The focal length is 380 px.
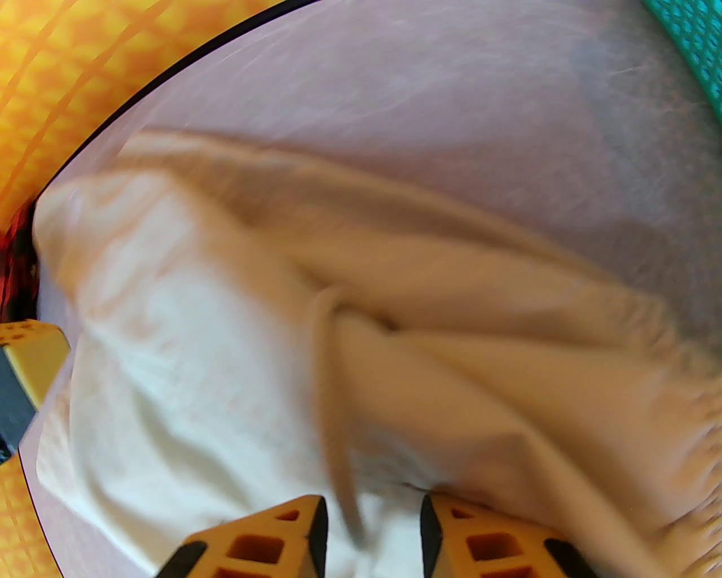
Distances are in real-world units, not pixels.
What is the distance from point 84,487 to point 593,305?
297 mm

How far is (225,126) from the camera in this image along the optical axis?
0.650 ft

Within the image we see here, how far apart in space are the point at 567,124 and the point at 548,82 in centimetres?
2.4

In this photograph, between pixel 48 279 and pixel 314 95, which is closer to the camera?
pixel 314 95

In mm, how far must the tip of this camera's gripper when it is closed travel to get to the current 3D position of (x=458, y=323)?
71

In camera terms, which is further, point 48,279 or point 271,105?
point 48,279

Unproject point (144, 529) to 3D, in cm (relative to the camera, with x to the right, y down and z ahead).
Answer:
(-13.1, 13.4, 16.7)

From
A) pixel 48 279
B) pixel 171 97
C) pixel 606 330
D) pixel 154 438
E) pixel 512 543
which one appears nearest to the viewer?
pixel 512 543

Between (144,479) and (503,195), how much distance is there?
228mm

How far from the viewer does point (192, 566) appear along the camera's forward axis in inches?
1.97

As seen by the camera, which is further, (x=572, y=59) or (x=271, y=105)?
(x=271, y=105)

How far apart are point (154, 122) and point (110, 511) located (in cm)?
27.8

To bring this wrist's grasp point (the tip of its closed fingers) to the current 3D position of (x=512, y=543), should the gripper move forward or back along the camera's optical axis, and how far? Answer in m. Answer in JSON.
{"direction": "back", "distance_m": 0.027}

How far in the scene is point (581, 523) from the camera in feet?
0.201

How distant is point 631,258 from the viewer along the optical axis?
0.118 meters

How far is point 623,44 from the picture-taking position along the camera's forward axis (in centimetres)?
11.3

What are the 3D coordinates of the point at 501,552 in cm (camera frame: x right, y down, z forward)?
(3.1, 5.5, 6.7)

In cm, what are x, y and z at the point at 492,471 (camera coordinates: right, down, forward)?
(3.1, 3.9, 8.1)

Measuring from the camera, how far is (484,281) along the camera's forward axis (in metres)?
0.134

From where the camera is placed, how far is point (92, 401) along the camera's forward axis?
0.186 m

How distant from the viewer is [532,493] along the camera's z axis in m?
0.073

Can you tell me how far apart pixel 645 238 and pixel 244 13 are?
294 mm

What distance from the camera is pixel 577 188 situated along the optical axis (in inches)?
5.00

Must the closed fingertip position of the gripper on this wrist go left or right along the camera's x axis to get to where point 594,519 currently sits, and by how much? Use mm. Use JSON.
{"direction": "right", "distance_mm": 49}

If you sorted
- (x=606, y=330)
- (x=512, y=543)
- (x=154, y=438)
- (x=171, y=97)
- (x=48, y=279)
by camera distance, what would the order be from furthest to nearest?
(x=48, y=279) → (x=171, y=97) → (x=154, y=438) → (x=606, y=330) → (x=512, y=543)

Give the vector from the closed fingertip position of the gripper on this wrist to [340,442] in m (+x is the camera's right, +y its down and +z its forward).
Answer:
(-0.009, -0.009, 0.017)

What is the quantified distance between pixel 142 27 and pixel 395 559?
1.220 ft
